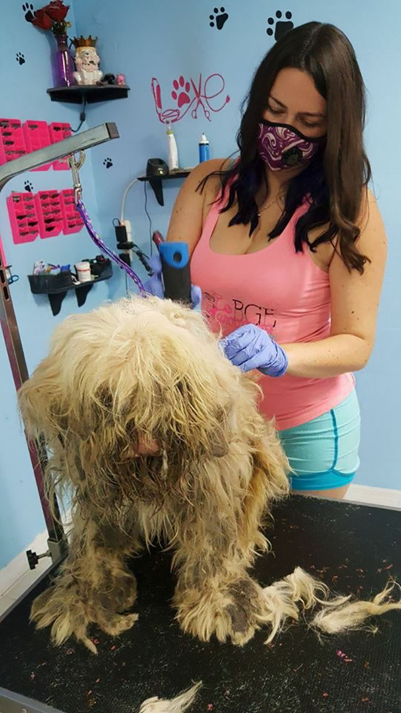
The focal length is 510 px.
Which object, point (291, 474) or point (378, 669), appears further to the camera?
point (291, 474)

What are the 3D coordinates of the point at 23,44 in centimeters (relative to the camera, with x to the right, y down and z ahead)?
(-66, -116, 190)

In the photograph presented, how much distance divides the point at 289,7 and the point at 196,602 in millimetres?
2020

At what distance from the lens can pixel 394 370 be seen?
219 centimetres

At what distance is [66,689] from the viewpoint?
2.57ft

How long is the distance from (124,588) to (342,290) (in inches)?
29.4

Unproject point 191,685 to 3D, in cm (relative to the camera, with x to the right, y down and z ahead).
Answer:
(-1, 50, 77)

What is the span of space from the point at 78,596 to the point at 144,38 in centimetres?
211

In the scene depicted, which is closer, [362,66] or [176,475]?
[176,475]

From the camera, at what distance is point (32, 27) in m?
1.93

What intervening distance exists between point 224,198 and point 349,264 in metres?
0.37

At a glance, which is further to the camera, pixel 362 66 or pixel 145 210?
pixel 145 210

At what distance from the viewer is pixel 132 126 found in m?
2.24

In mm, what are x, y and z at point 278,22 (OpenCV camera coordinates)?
(291, -1254, 1907)

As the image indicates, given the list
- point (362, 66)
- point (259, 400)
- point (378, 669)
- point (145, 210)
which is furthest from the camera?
point (145, 210)

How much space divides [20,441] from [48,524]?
1.09m

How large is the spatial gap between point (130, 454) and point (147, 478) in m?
0.05

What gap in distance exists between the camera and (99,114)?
2.28 m

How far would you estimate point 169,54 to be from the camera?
2.08 metres

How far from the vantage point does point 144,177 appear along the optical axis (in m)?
2.21

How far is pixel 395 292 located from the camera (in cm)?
209

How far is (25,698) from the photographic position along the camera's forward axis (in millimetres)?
769

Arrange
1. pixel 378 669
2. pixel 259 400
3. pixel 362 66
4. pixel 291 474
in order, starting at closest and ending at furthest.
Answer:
pixel 378 669 → pixel 259 400 → pixel 291 474 → pixel 362 66
